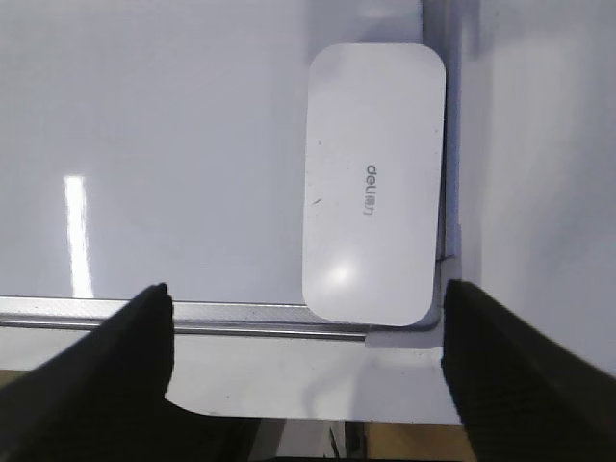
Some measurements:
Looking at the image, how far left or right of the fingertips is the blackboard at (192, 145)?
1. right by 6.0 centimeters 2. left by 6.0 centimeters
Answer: 2. left by 6.0 centimeters
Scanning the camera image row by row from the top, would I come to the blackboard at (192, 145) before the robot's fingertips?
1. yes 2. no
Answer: 1. yes
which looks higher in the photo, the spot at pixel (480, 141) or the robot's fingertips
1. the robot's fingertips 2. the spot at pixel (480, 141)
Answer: 2. the spot at pixel (480, 141)
